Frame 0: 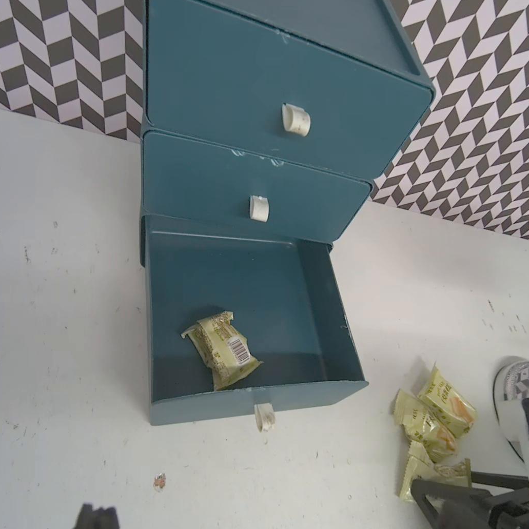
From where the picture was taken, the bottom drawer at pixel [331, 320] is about 366 millimetres away.
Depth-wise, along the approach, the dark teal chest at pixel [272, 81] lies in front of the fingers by 197 millimetres.
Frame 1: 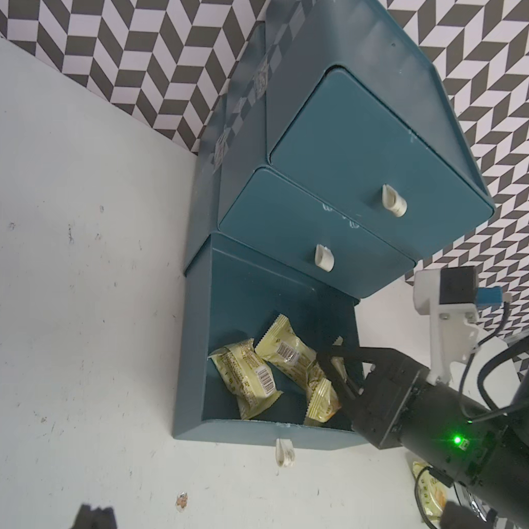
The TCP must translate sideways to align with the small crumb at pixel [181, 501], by 60 millimetres to the left.
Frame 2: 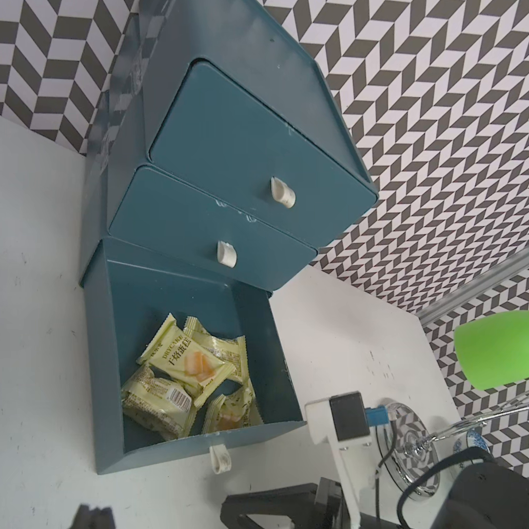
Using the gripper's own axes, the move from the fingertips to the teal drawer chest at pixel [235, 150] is 14 millimetres to the left, 75 millimetres up and 207 millimetres forward.
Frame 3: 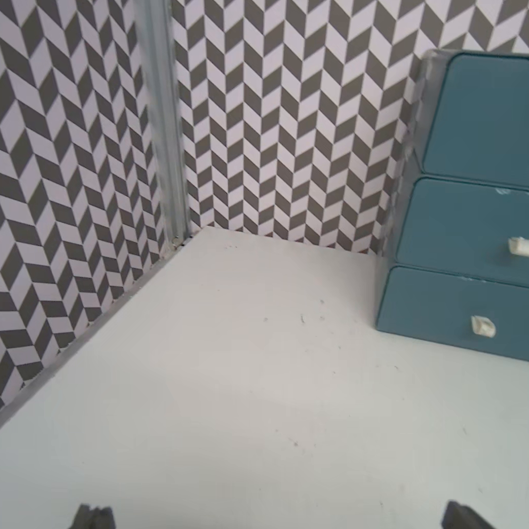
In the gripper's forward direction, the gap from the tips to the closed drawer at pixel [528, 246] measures 209 millimetres.
